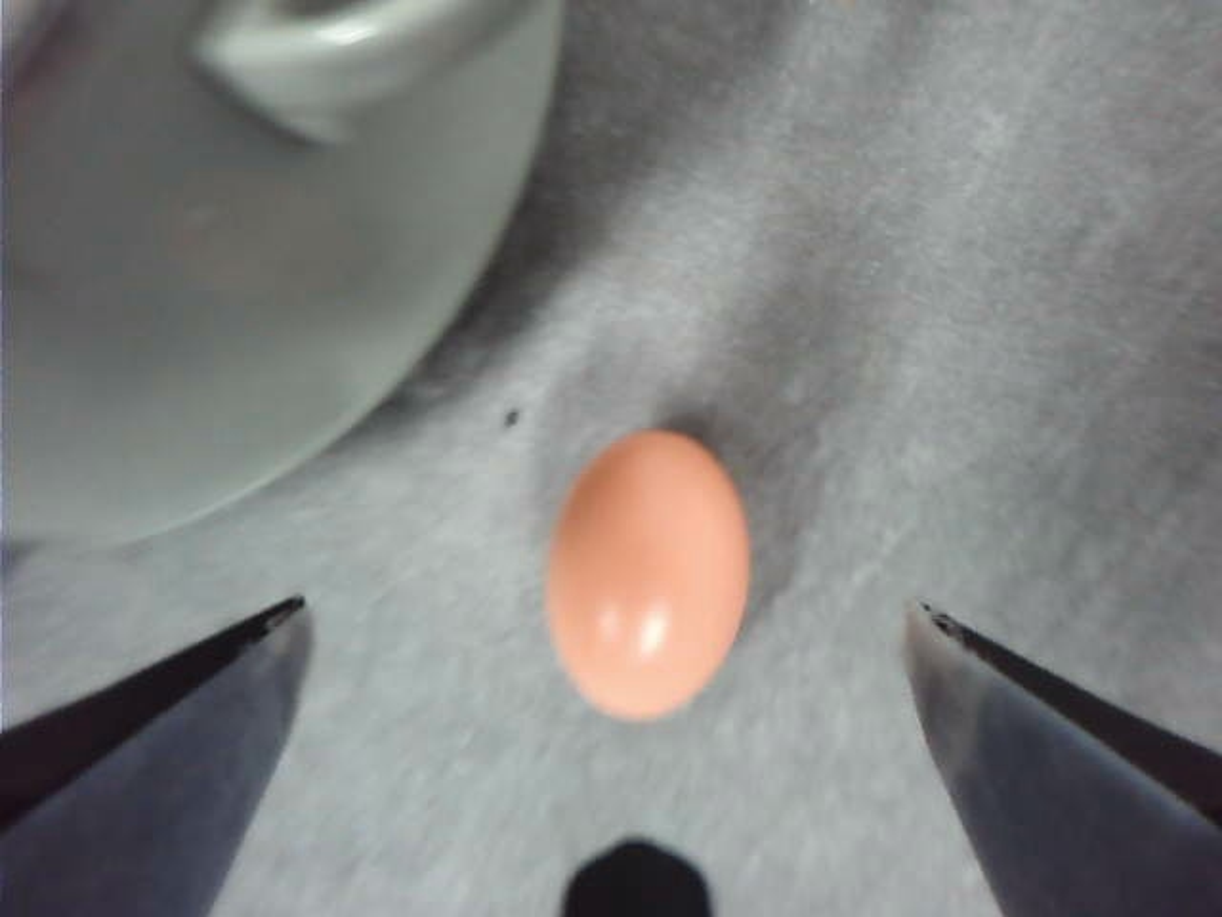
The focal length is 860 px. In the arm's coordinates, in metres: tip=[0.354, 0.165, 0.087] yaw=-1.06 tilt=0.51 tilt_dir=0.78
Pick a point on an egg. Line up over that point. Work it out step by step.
Egg: pixel (648, 572)
Where the gripper would land: (651, 609)
Offset right in the image ≈ -0.001 m
Offset up in the image ≈ 0.007 m
Image right, in the arm's axes = (cos(yaw), sin(yaw)) = (cos(-1.06), sin(-1.06)) = (0.489, -0.872)
Image up, in the arm's axes = (-sin(yaw), cos(yaw)) = (0.872, 0.489)
Move = offset right × image right + offset up × image up = -0.001 × (0.489, -0.872) + 0.007 × (0.872, 0.489) = (0.006, 0.004) m
Target = tip + move = (0.354, 0.165) + (0.006, 0.004) = (0.360, 0.169) m
Length of the move = √(0.006² + 0.004²) = 0.007 m
Lined up already (within 0.02 m)? 0.007 < 0.02, so yes
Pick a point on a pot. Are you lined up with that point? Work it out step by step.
Pot: pixel (230, 249)
Where the gripper would land: (651, 609)
Offset right in the image ≈ -0.052 m
Offset up in the image ≈ 0.052 m
Image right, in the arm's axes = (cos(yaw), sin(yaw)) = (cos(-1.06), sin(-1.06)) = (0.489, -0.872)
Image up, in the arm's axes = (-sin(yaw), cos(yaw)) = (0.872, 0.489)
Move = offset right × image right + offset up × image up = -0.052 × (0.489, -0.872) + 0.052 × (0.872, 0.489) = (0.020, 0.071) m
Target = tip + move = (0.354, 0.165) + (0.020, 0.071) = (0.374, 0.236) m
Length of the move = √(0.020² + 0.071²) = 0.074 m
Lined up (within 0.02 m)? 0.074 ≥ 0.02, so no
